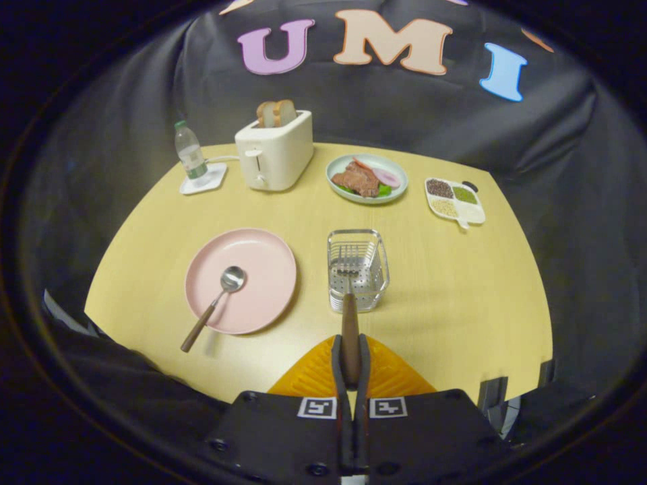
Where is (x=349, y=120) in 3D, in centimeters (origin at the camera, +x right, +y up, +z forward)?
(7.3, 48.9, 65.4)

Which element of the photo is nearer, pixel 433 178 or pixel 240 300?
pixel 240 300

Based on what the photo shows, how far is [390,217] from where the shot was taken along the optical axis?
450 millimetres

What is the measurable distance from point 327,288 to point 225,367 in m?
0.236

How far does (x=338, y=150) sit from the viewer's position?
0.629 m

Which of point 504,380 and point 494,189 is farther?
point 494,189

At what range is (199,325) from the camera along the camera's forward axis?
27.1 cm

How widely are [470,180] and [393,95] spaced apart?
40.3 centimetres

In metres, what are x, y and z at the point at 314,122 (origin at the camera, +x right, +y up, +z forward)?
(-0.049, 0.496, 0.692)

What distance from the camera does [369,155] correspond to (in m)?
0.552

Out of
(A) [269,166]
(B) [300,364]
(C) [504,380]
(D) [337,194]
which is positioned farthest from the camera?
(D) [337,194]

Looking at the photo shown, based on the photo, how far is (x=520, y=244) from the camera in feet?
1.303

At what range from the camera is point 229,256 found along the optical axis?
1.304 ft

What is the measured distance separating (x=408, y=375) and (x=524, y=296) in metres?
0.454

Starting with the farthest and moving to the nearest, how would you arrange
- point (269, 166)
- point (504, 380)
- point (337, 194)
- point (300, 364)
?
point (337, 194), point (269, 166), point (504, 380), point (300, 364)

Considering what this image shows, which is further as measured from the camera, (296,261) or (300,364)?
(296,261)

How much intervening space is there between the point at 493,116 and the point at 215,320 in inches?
38.16

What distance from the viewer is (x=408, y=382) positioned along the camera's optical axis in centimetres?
7.4

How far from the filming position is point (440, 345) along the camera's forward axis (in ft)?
0.919

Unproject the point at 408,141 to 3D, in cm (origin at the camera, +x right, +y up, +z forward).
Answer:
(28.5, 41.3, 66.1)

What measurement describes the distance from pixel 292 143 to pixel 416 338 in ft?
1.594

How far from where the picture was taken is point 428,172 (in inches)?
21.95

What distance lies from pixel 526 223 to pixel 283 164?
998 millimetres
